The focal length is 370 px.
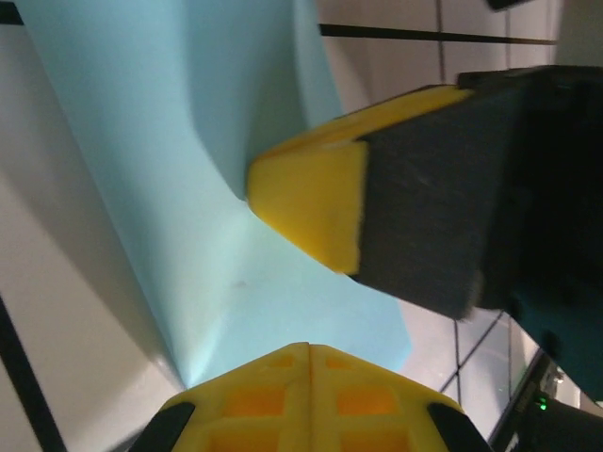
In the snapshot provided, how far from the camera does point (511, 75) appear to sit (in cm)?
9.0

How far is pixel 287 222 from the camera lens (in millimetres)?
100

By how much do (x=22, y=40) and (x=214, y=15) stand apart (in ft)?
0.15

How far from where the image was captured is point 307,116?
0.13 meters

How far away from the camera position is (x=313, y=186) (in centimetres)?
9.1

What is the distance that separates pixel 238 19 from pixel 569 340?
0.12 meters

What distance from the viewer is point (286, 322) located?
13.0 centimetres

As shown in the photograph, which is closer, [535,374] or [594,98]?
[594,98]

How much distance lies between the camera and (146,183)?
92mm

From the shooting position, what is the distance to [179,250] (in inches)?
3.93

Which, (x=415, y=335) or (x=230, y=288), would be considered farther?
(x=415, y=335)

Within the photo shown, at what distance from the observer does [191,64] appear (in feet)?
0.32

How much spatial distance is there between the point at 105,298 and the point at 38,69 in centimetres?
5.1

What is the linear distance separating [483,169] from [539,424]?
36.4 cm

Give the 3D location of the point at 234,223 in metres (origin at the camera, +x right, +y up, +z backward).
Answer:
(-0.020, 0.001, -0.111)

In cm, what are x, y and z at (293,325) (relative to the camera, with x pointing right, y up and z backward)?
(-0.2, -3.5, -13.3)

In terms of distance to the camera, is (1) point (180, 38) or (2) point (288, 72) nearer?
(1) point (180, 38)

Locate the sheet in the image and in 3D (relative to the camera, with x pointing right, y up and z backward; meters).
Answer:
[141, 141], at (-0.038, 0.021, -0.090)
